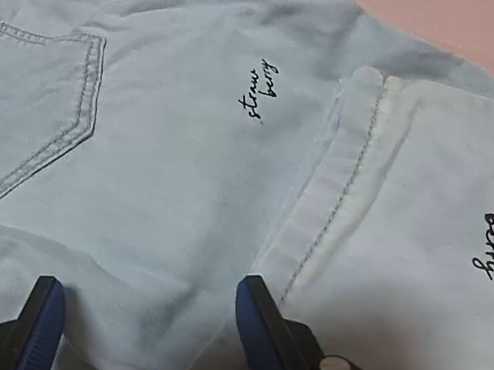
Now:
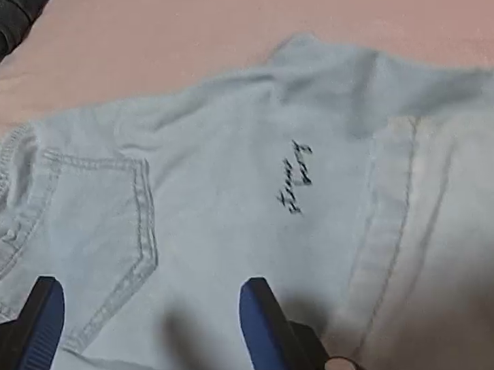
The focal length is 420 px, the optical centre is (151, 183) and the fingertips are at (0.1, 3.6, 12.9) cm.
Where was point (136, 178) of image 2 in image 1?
[91, 50]
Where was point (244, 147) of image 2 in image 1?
[214, 49]
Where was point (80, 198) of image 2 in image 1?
[18, 67]
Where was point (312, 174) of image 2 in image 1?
[278, 90]
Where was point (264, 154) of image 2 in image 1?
[232, 60]
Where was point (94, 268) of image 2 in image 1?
[20, 129]
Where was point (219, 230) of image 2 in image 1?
[170, 113]
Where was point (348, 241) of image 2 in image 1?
[304, 159]
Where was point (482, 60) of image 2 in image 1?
[454, 52]
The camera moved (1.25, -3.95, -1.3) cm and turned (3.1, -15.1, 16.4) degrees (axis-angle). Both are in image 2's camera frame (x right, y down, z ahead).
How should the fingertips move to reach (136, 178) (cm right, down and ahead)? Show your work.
Match in image 1: (91, 50)
Lens distortion: small
Corrected for the turn = (91, 50) rotated by (-3.1, 15.1, -16.4) degrees = (170, 82)
Parallax in y = 82 − 178 = -96 px
Pixels from centre = 82 − 183 = -101 px
Depth = (focal length × move down − pixels from centre × move ahead) ÷ parallax = (420 × (-3.95) − (-101) × (-1.3)) ÷ (-96) = (-1659 − 131.3) ÷ (-96) = -1790.3 ÷ (-96) = 18.6 cm
Right of the camera = (x − centre x) × depth ÷ focal length = (136 − 151) × 18.6 ÷ 420 = -0.7 cm
Down from the camera = (y − centre y) × depth ÷ focal length = (178 − 183) × 18.6 ÷ 420 = -0.2 cm
From the fingertips = (right, down, depth) − fingertips = (-0.7, -0.2, 18.6) − (0.1, 3.6, 12.9) = (-0.8, -3.8, 5.7) cm
Between the fingers? no
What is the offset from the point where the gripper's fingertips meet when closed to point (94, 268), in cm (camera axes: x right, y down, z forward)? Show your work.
Match in image 1: (20, 129)
Lens distortion: small
Corrected for the turn = (20, 129) rotated by (-3.1, 15.1, -16.4) degrees = (127, 176)
Parallax in y = 176 − 268 = -92 px
Pixels from centre = 176 − 183 = -7 px
Depth = (focal length × move down − pixels from centre × move ahead) ÷ parallax = (420 × (-3.95) − (-7) × (-1.3)) ÷ (-92) = (-1659 − 9.1) ÷ (-92) = -1668.1 ÷ (-92) = 18.1 cm
Right of the camera = (x − centre x) × depth ÷ focal length = (94 − 151) × 18.1 ÷ 420 = -2.5 cm
Down from the camera = (y − centre y) × depth ÷ focal length = (268 − 183) × 18.1 ÷ 420 = 3.7 cm
From the fingertips = (right, down, depth) − fingertips = (-2.5, 3.7, 18.1) − (0.1, 3.6, 12.9) = (-2.6, 0.1, 5.2) cm
Between the fingers? no
